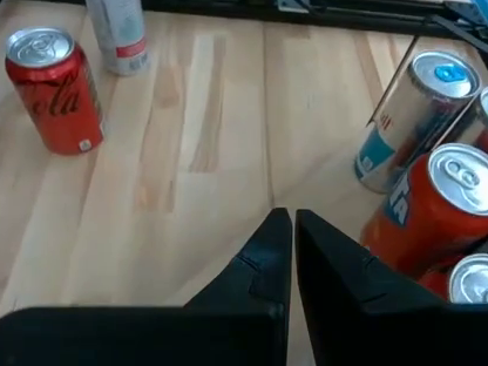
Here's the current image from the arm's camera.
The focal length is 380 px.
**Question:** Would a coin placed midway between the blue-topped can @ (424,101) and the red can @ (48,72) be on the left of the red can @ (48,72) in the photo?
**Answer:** No.

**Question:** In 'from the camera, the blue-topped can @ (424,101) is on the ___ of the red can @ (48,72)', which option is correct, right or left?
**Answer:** Right.

